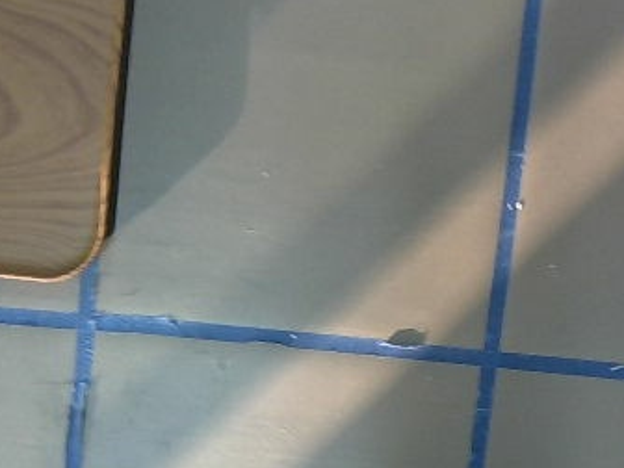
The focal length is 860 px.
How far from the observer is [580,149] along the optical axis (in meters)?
0.507

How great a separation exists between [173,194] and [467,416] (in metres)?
0.219

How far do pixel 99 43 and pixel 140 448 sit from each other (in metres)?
0.238

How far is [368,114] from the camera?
0.506m

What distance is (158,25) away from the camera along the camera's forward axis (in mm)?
506

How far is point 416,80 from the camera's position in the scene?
50.6 centimetres

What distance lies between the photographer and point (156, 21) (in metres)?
0.506

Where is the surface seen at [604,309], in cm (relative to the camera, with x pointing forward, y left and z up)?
(50.8, -17.4, -4.5)

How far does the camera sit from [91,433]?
50.9 centimetres

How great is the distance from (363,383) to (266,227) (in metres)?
0.109

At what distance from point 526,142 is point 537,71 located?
0.041 meters

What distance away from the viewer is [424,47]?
0.506m

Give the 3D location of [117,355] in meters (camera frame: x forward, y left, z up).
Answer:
(0.508, 0.115, -0.072)

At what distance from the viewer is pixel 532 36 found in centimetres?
50.6

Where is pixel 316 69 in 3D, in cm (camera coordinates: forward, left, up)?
(50.6, -0.3, 9.5)

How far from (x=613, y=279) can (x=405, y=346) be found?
0.130 m

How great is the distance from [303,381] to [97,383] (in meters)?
0.123

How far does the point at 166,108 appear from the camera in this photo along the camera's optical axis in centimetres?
50.6
